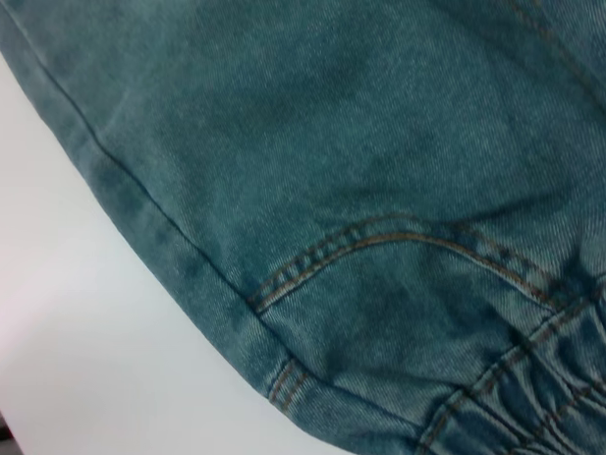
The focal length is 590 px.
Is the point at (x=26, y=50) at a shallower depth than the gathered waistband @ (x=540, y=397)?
no

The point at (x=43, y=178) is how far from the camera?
about 0.294 m

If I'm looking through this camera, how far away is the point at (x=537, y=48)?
about 0.206 m

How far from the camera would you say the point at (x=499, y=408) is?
about 0.198 m

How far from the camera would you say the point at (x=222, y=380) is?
about 0.242 m

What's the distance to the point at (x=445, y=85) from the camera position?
about 0.216 m

